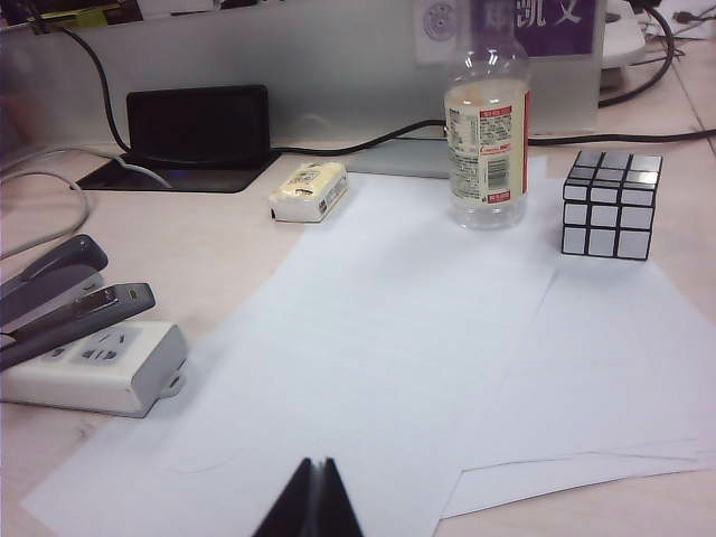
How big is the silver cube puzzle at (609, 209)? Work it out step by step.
Physical span ~ 7.9 cm
Endpoints: (606, 257), (614, 152)
Span in the image = sqrt((614 - 606)**2 + (257 - 152)**2) = 105 px
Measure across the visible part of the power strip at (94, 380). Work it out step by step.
Physical span ~ 5.0 cm
Endpoints: (94, 333), (94, 411)
Span in the image = 411 - 333 = 78 px
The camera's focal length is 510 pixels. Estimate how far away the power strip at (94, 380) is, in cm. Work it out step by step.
Distance = focal length * physical span / span in the image = 510 * 5.0 / 78 = 32.7 cm
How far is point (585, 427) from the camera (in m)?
0.265
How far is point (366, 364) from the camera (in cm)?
32.6
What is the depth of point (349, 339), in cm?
34.7
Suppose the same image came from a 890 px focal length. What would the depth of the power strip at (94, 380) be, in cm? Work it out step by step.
Distance = focal length * physical span / span in the image = 890 * 5.0 / 78 = 57.1 cm
